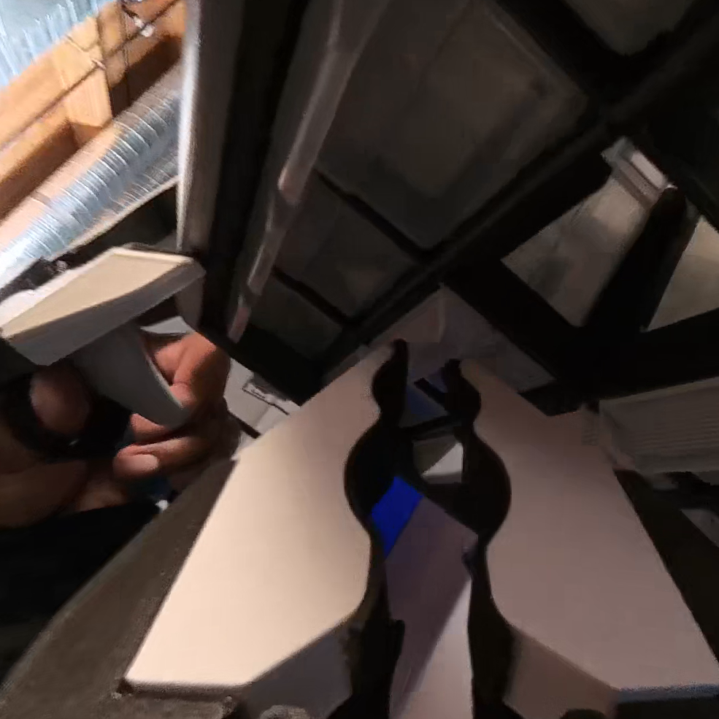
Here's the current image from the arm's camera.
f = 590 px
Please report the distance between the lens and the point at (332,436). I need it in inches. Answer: 4.0 inches
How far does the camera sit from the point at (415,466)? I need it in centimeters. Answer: 24.9 centimeters
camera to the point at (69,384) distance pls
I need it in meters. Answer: 0.208 meters
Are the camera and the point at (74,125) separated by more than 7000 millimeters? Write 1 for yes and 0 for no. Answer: 0
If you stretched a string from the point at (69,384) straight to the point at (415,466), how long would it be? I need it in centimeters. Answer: 13.1 centimeters
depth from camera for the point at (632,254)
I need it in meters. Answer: 0.145 meters
